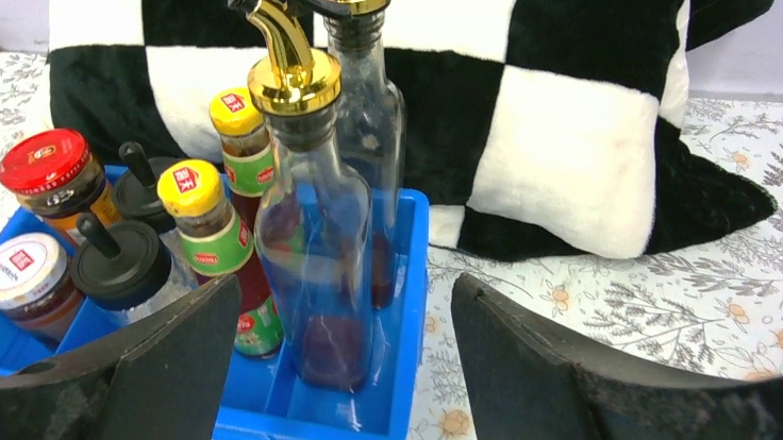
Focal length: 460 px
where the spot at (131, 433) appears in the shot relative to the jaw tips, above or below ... below
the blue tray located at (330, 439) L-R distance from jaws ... 8 mm to the left
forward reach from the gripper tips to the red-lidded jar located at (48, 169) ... 164 mm
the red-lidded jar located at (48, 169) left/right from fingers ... 217 mm to the left
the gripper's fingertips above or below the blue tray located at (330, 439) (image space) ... above
